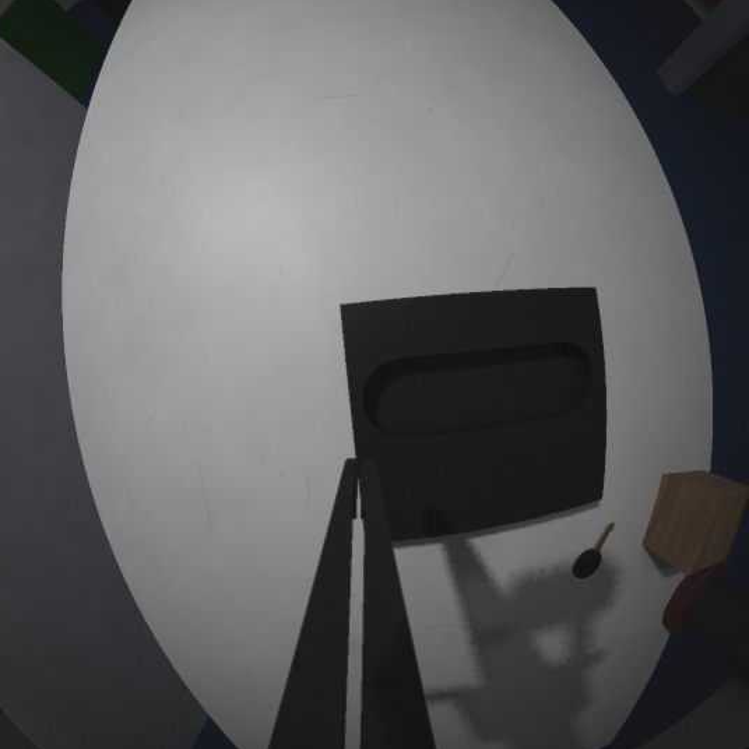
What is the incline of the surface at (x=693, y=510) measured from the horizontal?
90 degrees.
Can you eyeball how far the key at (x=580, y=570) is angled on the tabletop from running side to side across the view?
82 degrees.
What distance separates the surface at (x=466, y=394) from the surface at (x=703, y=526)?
8 inches.
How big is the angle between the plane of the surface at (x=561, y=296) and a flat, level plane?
0 degrees.
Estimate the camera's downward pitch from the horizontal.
88 degrees.
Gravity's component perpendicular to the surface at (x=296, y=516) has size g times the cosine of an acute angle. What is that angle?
0 degrees.
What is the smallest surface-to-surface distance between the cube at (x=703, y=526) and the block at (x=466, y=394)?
3 inches.
